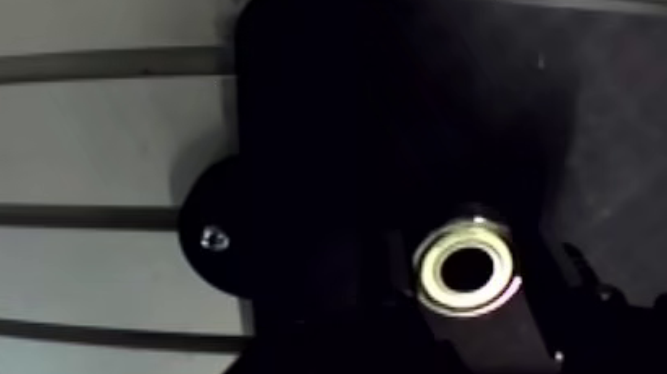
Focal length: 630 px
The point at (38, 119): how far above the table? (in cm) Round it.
Its height is 0 centimeters.
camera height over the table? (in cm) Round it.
It's 16 centimeters up.
